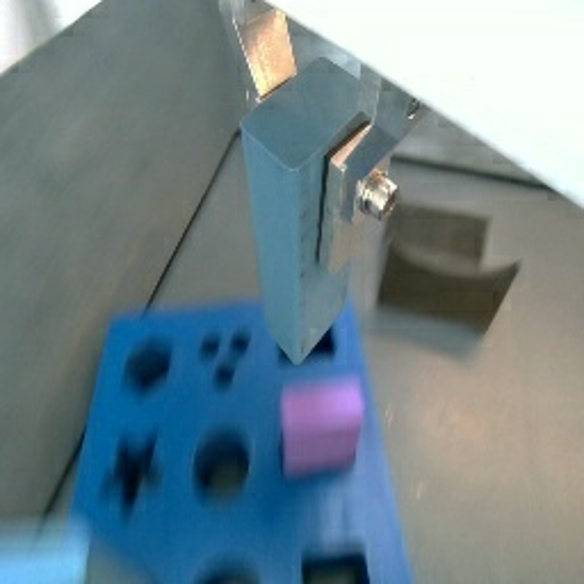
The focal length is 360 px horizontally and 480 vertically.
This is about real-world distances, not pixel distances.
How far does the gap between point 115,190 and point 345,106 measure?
1.152 feet

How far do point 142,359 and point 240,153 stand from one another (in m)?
0.324

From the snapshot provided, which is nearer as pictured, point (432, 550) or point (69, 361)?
point (432, 550)

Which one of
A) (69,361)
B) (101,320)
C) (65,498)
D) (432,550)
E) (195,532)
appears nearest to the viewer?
(195,532)

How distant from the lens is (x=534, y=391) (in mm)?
349

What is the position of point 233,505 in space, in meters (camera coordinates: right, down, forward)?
(-0.036, 0.112, 0.252)

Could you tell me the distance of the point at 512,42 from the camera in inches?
2.52

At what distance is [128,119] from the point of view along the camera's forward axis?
0.429 metres

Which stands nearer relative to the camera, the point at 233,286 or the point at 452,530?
the point at 452,530

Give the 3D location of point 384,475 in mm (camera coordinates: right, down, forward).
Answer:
(73, 100, 261)

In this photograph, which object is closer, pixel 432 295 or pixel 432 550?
pixel 432 550

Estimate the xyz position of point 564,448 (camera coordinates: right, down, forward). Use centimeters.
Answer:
(25.3, 10.5, 32.0)

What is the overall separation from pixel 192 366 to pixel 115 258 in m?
0.147

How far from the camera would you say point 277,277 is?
0.160 meters

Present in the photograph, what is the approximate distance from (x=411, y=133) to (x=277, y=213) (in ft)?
1.547

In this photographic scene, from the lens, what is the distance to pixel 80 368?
1.102 ft

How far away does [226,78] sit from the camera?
59.2 centimetres

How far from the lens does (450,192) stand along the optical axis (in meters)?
0.510

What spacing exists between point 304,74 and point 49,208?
31.7cm

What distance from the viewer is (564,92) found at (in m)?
0.060

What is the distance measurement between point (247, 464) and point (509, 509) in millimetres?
221

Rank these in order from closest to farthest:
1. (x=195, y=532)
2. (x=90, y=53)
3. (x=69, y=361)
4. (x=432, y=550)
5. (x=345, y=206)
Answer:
(x=345, y=206), (x=195, y=532), (x=432, y=550), (x=69, y=361), (x=90, y=53)

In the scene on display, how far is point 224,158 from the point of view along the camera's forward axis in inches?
22.08
